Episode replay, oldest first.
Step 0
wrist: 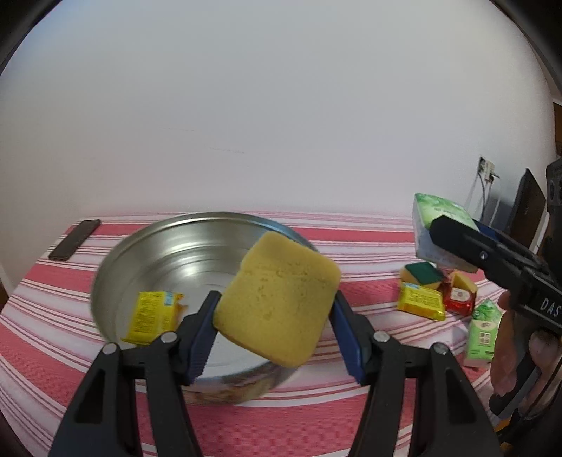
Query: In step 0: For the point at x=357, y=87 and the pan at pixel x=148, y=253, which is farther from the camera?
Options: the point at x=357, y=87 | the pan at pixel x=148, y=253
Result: the point at x=357, y=87
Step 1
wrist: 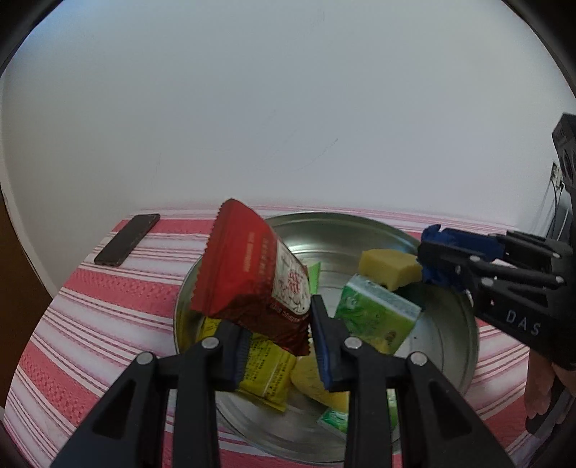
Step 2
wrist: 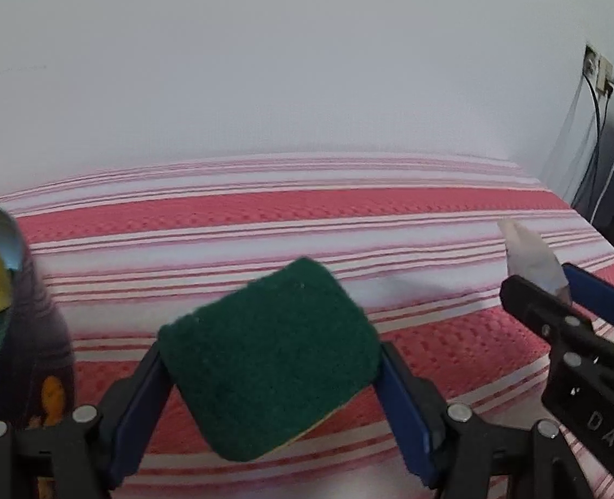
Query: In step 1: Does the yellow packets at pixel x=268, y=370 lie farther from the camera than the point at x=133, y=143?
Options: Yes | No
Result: No
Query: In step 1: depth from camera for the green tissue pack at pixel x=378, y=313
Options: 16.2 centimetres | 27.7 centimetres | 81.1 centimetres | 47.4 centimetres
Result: 16.2 centimetres
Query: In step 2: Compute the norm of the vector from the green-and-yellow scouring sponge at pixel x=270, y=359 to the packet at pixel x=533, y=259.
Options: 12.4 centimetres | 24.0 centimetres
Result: 12.4 centimetres
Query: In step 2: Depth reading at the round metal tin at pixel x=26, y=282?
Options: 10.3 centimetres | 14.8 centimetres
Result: 10.3 centimetres
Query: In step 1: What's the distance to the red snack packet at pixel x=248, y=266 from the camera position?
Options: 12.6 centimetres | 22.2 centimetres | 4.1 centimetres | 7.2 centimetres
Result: 7.2 centimetres
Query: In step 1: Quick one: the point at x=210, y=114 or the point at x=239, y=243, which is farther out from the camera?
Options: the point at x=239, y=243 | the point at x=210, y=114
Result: the point at x=210, y=114
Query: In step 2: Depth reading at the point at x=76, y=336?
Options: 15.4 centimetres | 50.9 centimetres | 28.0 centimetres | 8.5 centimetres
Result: 15.4 centimetres
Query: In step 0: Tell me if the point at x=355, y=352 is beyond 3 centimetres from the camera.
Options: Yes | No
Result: Yes
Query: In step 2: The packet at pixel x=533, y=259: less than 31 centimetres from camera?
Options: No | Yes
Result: Yes
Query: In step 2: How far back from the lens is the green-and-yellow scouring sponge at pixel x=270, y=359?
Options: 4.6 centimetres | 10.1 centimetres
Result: 10.1 centimetres
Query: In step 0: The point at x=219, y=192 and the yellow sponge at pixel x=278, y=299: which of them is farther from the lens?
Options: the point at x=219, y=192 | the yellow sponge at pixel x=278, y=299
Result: the point at x=219, y=192
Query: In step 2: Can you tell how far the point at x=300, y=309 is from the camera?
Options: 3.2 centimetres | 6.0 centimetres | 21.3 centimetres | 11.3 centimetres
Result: 11.3 centimetres
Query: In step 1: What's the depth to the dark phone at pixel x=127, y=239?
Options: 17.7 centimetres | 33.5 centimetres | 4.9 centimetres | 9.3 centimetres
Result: 33.5 centimetres
